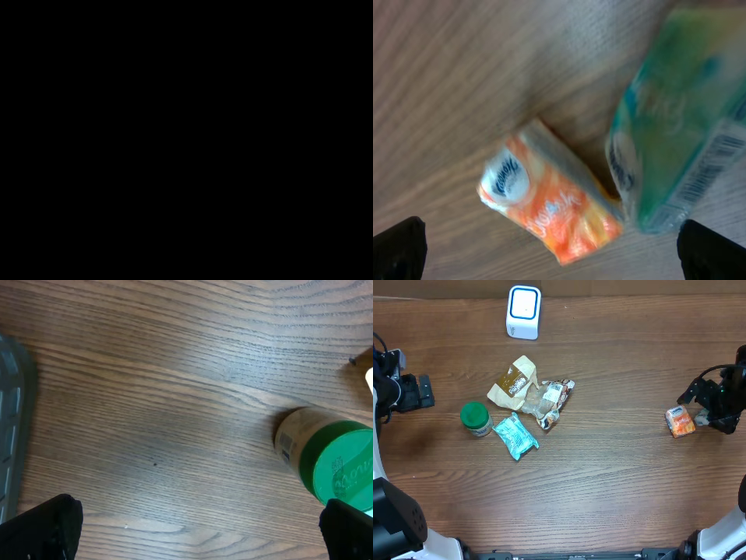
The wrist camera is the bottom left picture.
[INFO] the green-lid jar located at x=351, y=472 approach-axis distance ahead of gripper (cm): 7.3
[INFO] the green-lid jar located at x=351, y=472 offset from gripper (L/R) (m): 0.108 right
